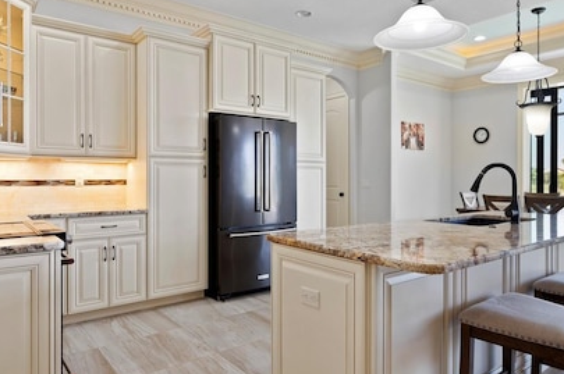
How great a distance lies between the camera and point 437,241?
169cm

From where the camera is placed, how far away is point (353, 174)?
5.74 metres

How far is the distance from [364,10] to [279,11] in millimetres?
885

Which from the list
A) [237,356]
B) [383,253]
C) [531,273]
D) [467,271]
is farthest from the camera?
[237,356]

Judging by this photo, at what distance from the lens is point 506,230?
2075mm

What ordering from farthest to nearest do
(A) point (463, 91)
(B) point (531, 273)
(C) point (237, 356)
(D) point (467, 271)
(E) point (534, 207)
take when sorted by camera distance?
1. (A) point (463, 91)
2. (E) point (534, 207)
3. (C) point (237, 356)
4. (B) point (531, 273)
5. (D) point (467, 271)

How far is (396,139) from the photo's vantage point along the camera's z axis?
5.34 m

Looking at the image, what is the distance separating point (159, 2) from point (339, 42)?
225cm

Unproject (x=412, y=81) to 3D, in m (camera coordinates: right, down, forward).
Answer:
(2.11, -1.70, 6.48)

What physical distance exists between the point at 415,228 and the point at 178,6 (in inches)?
130

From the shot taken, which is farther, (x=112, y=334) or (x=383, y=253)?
(x=112, y=334)

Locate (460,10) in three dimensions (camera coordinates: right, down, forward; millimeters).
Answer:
(1836, -1817, 4091)

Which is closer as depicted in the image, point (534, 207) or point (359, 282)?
point (359, 282)

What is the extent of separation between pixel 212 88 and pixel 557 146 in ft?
17.2

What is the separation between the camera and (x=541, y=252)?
7.86 feet

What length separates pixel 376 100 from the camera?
17.9ft

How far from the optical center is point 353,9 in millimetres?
4181

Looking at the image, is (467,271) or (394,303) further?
(467,271)

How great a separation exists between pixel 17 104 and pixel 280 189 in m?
2.25

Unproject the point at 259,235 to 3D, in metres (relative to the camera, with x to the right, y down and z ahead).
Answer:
(-0.20, 0.47, 4.06)

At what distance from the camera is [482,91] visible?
662cm

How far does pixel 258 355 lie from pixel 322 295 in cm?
131

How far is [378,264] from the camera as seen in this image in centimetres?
141
